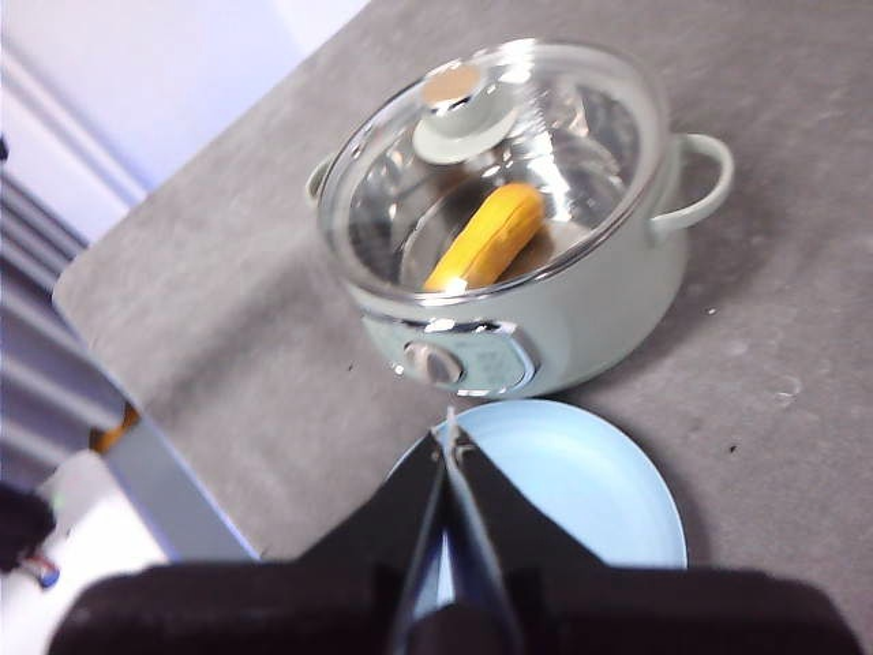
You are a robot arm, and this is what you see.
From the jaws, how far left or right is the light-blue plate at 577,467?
right 8.6 cm
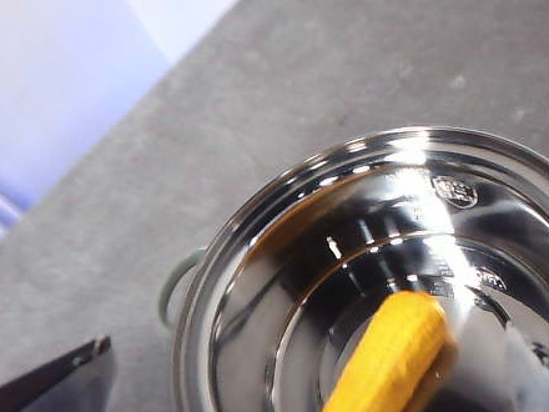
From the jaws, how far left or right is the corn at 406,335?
right 5.3 cm
